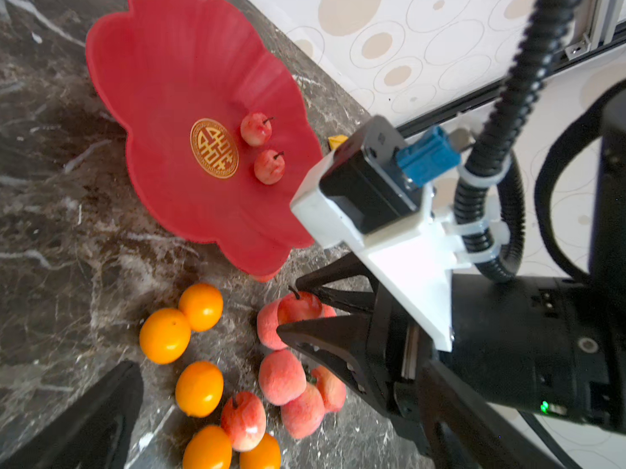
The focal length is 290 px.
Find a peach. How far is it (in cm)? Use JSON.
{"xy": [281, 378], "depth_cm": 24.3}
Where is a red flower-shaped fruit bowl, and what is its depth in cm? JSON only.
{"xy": [185, 70], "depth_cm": 28.3}
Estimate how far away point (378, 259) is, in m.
0.118
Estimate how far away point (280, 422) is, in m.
0.274
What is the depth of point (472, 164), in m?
0.096
